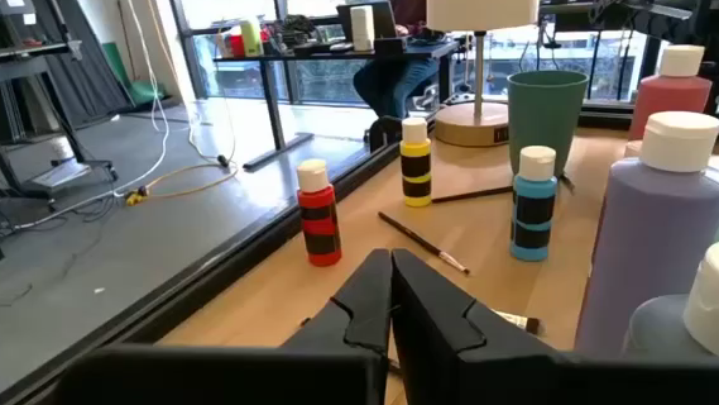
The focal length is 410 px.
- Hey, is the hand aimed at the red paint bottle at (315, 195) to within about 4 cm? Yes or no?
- No
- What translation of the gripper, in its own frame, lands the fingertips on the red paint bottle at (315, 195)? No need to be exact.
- 4 cm to the left, 7 cm down, 24 cm forward
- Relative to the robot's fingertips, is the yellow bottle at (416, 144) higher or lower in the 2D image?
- Higher
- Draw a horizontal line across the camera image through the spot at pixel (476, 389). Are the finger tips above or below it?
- Above
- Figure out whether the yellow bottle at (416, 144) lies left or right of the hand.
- Right
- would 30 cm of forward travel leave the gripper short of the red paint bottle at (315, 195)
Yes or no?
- No
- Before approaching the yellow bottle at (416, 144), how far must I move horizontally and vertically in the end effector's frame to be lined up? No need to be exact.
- 6 cm to the right, 5 cm down
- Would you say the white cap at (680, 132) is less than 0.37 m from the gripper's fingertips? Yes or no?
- Yes
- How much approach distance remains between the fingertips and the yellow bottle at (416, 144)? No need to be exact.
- Roughly 34 cm
